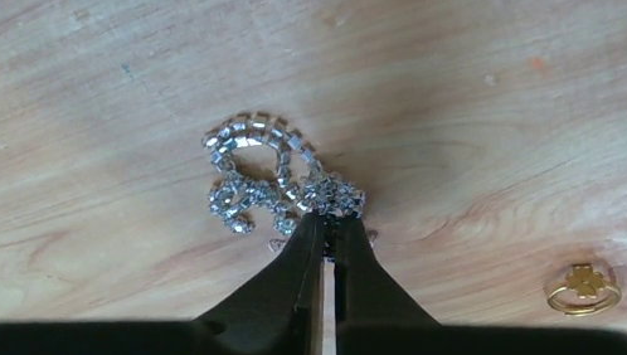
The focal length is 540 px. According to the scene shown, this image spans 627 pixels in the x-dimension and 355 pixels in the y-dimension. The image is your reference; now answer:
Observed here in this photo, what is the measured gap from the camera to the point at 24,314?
22.2cm

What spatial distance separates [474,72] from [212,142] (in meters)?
0.07

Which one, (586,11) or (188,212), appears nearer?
(586,11)

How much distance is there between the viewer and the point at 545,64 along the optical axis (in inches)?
4.48

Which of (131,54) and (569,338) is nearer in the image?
(569,338)

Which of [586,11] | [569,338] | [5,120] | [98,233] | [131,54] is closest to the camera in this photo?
[569,338]

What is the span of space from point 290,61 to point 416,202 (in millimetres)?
53

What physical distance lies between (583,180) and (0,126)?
0.16 metres

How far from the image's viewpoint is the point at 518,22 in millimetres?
108

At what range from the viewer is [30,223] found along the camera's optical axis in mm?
181

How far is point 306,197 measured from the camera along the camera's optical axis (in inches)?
5.99

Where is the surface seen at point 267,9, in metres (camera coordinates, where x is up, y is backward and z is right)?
(0.036, -0.116, -0.010)

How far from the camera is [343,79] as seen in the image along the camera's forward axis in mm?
125

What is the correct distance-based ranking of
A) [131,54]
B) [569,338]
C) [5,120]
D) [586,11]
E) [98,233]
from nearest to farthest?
[569,338]
[586,11]
[131,54]
[5,120]
[98,233]

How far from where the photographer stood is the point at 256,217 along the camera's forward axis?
0.16 meters

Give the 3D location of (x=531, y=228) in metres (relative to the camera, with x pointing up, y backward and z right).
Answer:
(-0.014, -0.148, 0.062)

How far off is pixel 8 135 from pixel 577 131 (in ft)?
0.49

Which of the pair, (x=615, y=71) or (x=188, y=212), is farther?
(x=188, y=212)

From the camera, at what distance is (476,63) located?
0.383 feet

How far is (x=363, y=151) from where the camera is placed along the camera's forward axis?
139 mm

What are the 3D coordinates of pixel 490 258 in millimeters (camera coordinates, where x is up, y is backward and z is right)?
(-24, -159, 53)

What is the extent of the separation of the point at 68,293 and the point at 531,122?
0.17 meters
